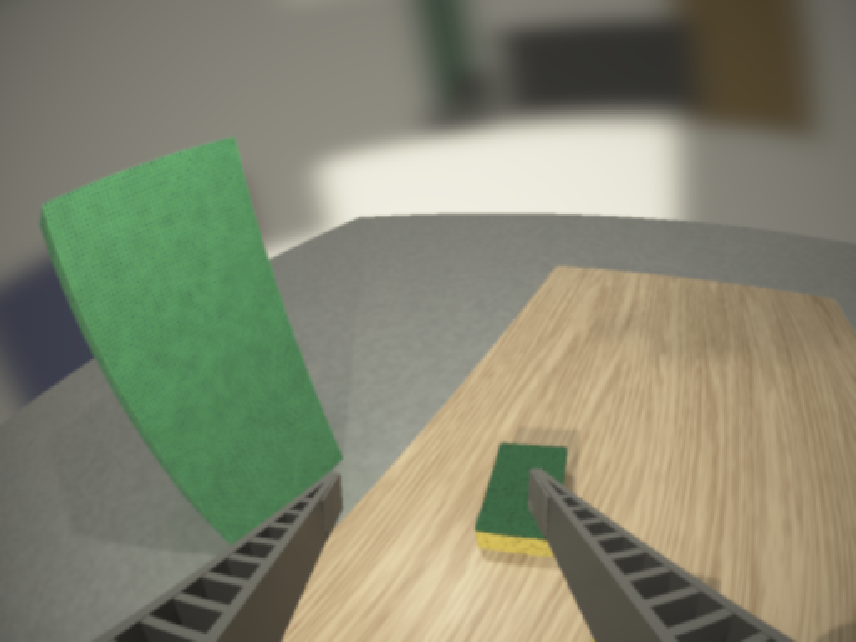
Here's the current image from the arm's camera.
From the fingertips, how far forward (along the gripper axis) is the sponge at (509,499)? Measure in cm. 21.6
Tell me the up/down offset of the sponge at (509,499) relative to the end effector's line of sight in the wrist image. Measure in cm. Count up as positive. -10.6
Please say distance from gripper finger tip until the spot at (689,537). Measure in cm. 32.3
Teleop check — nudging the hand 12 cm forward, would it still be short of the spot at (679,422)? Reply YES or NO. YES
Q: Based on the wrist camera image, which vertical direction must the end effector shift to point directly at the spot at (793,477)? down
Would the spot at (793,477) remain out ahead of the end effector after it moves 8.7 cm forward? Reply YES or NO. YES
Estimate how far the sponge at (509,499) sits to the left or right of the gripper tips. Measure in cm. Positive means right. 6.9
